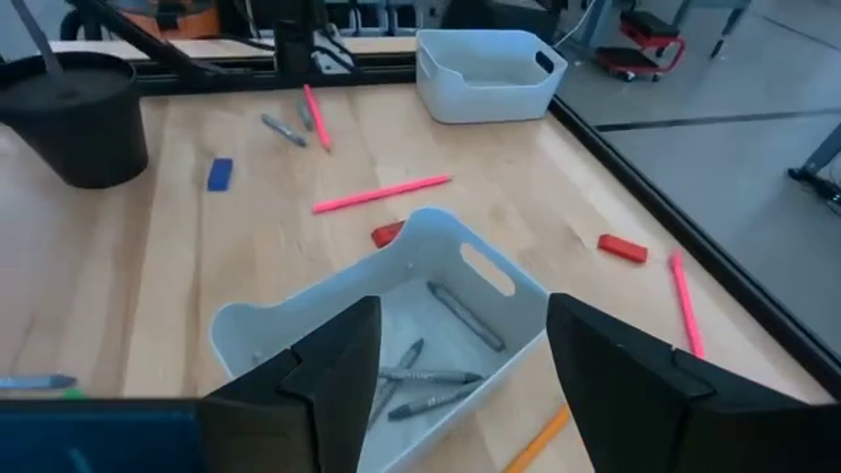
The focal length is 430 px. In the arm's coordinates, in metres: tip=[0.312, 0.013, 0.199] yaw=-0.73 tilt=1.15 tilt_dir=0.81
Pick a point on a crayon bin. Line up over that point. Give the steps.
Crayon bin: at (434, 250)
Going straight down, the gripper lands: below the picture
Offset right in the picture ≈ 0.012 m
Offset up in the picture ≈ 0.186 m
Picture right, in the arm's axes = (cos(yaw), sin(yaw)) = (cos(-0.73), sin(-0.73)) = (0.745, -0.667)
Picture up, in the arm's axes = (-sin(yaw), cos(yaw)) = (0.667, 0.745)
Move = offset right × picture right + offset up × picture up = 0.012 × (0.745, -0.667) + 0.186 × (0.667, 0.745) = (0.133, 0.131) m
New position = tip + move = (0.312, 0.013) + (0.133, 0.131) = (0.445, 0.144) m
Length of the move = √(0.133² + 0.131²) = 0.187 m
Already lined up (within 0.02 m)? 0.187 ≥ 0.02, so no
